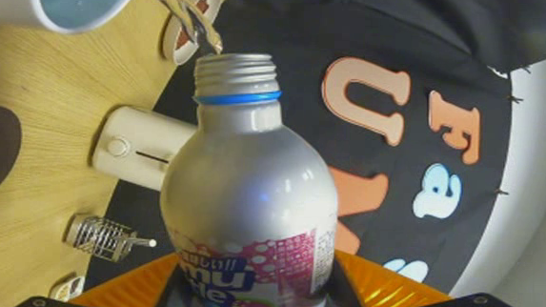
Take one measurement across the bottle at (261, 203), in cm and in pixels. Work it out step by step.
Actual size ≈ 6.2 cm
Endpoints: (160, 203), (336, 203)
Size in the image = 336 - 160 = 176 px
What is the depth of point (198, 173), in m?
0.099
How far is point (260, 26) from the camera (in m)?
0.815
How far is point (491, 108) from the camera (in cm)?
93.4
